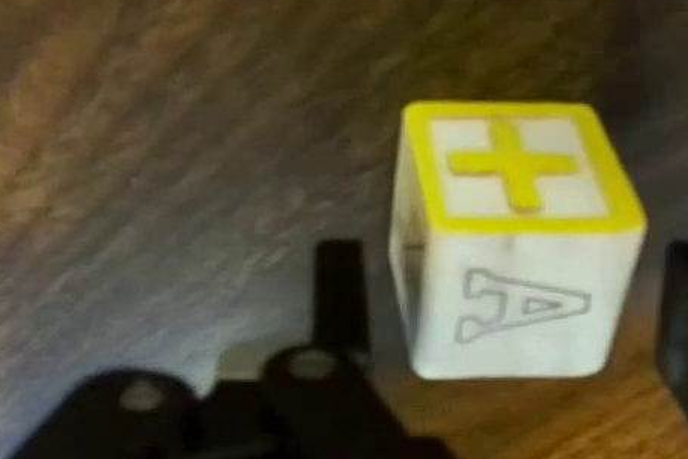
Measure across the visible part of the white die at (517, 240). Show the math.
Real size ≈ 4.0 cm
Endpoints: (517, 103), (517, 378)
Apparent size = 378 − 103 = 275 px
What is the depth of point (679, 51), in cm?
16.2
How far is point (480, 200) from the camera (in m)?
0.145
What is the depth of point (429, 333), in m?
0.147
